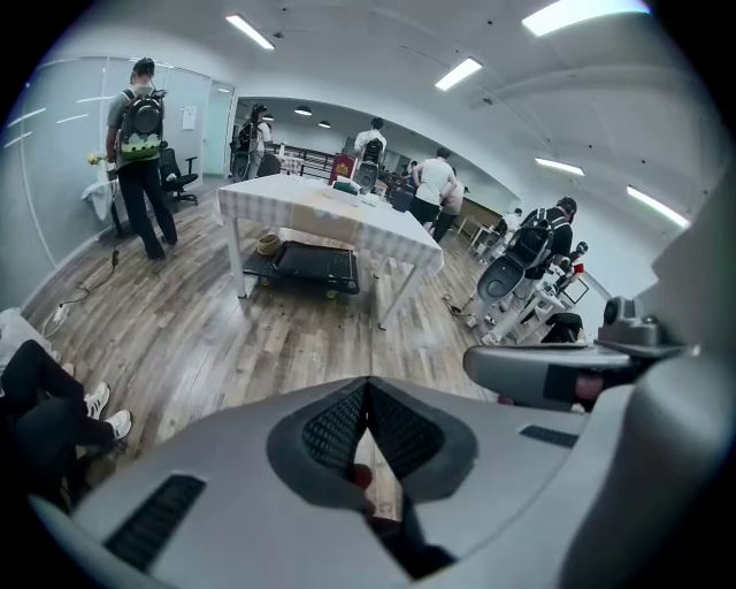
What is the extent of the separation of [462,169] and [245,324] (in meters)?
6.062

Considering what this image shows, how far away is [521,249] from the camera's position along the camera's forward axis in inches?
47.12

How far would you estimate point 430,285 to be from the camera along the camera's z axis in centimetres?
218.7

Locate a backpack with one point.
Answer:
(138,151)

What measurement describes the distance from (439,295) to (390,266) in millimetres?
732

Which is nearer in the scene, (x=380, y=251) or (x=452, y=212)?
(x=380, y=251)

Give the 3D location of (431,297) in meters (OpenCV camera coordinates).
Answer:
(0.758, 0.047, 1.982)

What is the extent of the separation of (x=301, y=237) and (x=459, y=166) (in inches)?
197.84

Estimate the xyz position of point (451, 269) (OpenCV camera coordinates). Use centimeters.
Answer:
(150.3, -42.7, 292.9)

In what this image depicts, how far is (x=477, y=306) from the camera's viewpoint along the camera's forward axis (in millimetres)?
1691

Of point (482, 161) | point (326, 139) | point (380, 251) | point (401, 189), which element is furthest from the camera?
point (326, 139)

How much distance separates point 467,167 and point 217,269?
19.816ft

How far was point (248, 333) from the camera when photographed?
3.159 ft

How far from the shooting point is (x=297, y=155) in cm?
342.9

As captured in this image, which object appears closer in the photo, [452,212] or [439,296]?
[439,296]

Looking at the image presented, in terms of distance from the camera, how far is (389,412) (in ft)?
0.265

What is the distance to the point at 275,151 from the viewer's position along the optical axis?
2963 millimetres

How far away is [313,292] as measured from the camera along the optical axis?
1423 mm
